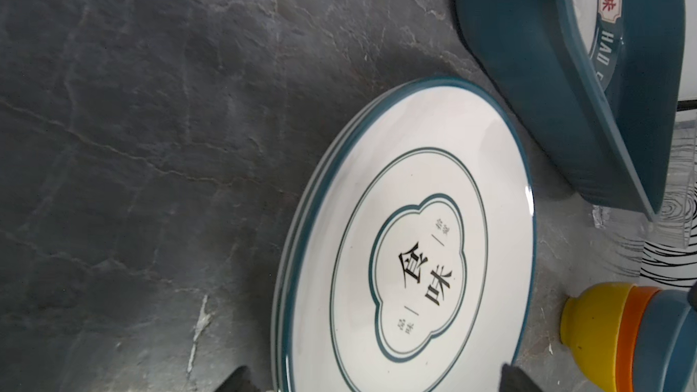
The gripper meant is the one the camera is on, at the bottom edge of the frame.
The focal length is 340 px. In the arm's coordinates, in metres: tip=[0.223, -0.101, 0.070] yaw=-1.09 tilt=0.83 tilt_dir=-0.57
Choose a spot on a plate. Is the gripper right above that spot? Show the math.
Plate: at (404, 285)
Spot straight below the gripper: (298, 327)
Gap right in the picture ≈ 0.073 m
Gap up in the picture ≈ -0.008 m, after correcting for the viewing angle (in raw pixels, the point is above the landing spot)
Picture right, in the arm's axes = (cos(yaw), sin(yaw)) = (cos(-1.09), sin(-1.09)) = (0.462, -0.887)
Picture up, in the arm's axes = (-sin(yaw), cos(yaw)) = (0.887, 0.462)
Move = gap right × picture right + gap up × picture up = 0.073 × (0.462, -0.887) + (-0.008) × (0.887, 0.462) = (0.027, -0.068) m
Goal = tip + move = (0.223, -0.101) + (0.027, -0.068) = (0.250, -0.169) m
Distance to move = √(0.027² + (-0.068)²) = 0.073 m
Lined up (within 0.02 m)? 0.073 ≥ 0.02, so no
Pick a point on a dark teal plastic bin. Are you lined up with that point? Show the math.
Dark teal plastic bin: at (603, 133)
Spot straight below the gripper: (298, 327)
Gap right in the picture ≈ 0.203 m
Gap up in the picture ≈ 0.070 m
Picture right, in the arm's axes = (cos(yaw), sin(yaw)) = (cos(-1.09), sin(-1.09)) = (0.462, -0.887)
Picture up, in the arm's axes = (-sin(yaw), cos(yaw)) = (0.887, 0.462)
Move = gap right × picture right + gap up × picture up = 0.203 × (0.462, -0.887) + 0.070 × (0.887, 0.462) = (0.156, -0.148) m
Goal = tip + move = (0.223, -0.101) + (0.156, -0.148) = (0.379, -0.249) m
Distance to move = √(0.156² + (-0.148)²) = 0.215 m
Lined up (within 0.02 m)? 0.215 ≥ 0.02, so no
